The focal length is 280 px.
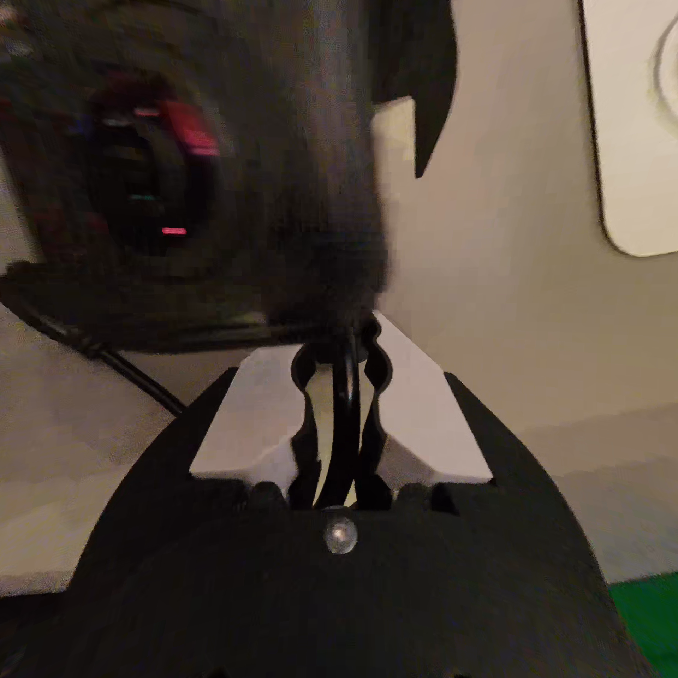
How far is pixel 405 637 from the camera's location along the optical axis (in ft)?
0.13

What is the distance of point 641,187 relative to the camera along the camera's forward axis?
0.20 metres

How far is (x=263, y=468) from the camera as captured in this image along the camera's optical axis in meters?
0.06

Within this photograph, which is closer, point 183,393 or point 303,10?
point 303,10

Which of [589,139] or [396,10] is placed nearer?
[396,10]

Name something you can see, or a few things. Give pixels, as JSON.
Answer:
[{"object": "thin black cable", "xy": [139, 378]}]

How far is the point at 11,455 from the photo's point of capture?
19.4 cm

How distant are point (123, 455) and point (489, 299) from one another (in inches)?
11.03

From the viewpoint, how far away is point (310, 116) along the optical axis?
0.04 metres

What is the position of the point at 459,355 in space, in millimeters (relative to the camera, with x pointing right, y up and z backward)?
(87, -12, -205)

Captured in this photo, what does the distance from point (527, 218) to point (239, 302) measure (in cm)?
22.8

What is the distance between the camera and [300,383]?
0.10 metres

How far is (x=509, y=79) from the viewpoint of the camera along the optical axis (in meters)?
0.19

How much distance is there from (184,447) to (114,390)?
6.81 inches

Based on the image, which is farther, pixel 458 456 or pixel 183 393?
pixel 183 393

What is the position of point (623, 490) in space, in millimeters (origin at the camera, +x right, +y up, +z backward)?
(216, -115, -216)

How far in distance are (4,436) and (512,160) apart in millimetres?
397

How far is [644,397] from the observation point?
0.21 metres
